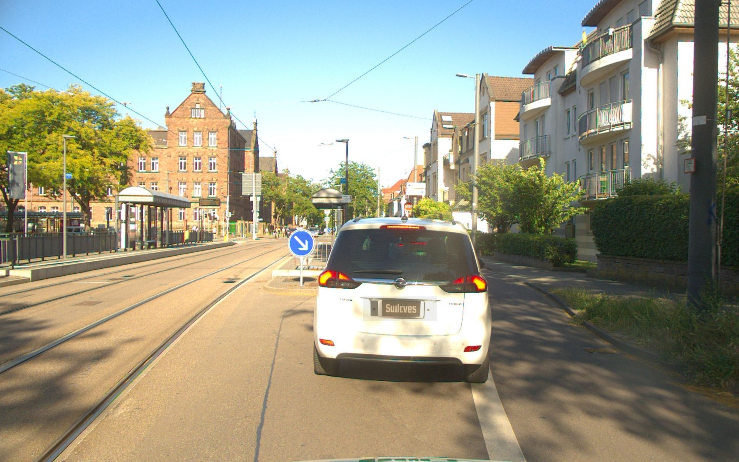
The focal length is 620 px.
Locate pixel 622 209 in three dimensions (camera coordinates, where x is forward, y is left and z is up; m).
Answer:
(17.43, -6.94, 0.48)

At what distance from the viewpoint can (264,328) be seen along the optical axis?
951 cm

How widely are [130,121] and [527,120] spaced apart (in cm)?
3553

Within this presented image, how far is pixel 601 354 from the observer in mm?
8148

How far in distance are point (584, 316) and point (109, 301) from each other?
31.0ft

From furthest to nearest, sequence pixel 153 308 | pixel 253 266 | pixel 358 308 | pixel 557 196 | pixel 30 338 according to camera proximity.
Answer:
pixel 557 196
pixel 253 266
pixel 153 308
pixel 30 338
pixel 358 308

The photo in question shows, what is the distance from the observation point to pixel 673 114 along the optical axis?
23.9m

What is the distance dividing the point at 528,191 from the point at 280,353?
23697 mm

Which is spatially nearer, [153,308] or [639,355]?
[639,355]

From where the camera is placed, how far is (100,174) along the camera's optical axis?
51975 mm

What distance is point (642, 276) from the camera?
54.5 ft

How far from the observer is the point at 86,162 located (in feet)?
166

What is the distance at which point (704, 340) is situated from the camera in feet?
24.4

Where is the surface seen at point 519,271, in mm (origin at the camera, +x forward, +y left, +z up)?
(23329, -5417, -1571)

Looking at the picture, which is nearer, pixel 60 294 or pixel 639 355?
pixel 639 355

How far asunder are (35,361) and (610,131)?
81.3 ft

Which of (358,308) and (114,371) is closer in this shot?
(358,308)

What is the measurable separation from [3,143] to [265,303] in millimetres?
48974

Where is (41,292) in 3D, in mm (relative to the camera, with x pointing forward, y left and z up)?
(14717, 7918, -1476)

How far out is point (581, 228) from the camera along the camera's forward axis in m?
31.1

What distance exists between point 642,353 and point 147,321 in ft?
24.5

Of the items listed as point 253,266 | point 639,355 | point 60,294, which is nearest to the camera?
point 639,355

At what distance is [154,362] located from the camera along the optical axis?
706 cm
